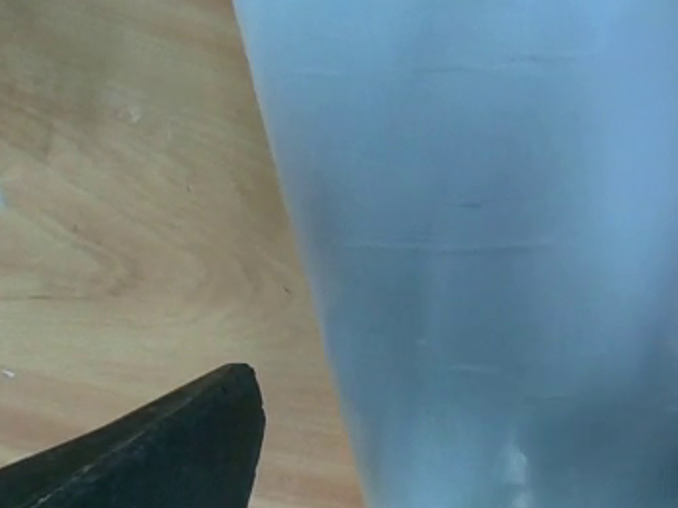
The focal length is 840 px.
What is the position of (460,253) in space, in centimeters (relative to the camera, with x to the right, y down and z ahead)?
(1.5, 0.0, 10.4)

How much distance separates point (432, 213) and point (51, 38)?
8.1 cm

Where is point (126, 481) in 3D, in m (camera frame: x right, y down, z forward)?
(-0.025, 0.027, 0.106)

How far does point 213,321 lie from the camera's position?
0.577 feet

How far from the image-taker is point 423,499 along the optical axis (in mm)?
124

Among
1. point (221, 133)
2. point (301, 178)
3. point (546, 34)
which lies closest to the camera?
point (546, 34)

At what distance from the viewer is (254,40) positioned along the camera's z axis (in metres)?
0.108

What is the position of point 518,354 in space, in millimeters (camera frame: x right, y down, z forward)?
(24, 13, 108)

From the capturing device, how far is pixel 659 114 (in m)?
0.098

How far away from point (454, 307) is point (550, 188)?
0.066ft

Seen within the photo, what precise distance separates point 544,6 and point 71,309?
0.117 metres

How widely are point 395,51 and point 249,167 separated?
2.76 inches

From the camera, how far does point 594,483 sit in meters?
0.116

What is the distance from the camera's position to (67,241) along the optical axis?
6.60 inches

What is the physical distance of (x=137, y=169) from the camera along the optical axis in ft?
0.530

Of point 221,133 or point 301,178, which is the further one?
point 221,133

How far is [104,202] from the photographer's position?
0.164m

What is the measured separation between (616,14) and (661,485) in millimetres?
71

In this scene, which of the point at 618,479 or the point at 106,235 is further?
the point at 106,235

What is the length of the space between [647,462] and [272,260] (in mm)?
84

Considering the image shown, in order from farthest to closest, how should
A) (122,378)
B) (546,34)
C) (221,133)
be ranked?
(122,378) → (221,133) → (546,34)

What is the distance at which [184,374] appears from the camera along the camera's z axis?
7.14 inches

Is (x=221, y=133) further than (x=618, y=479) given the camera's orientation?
Yes
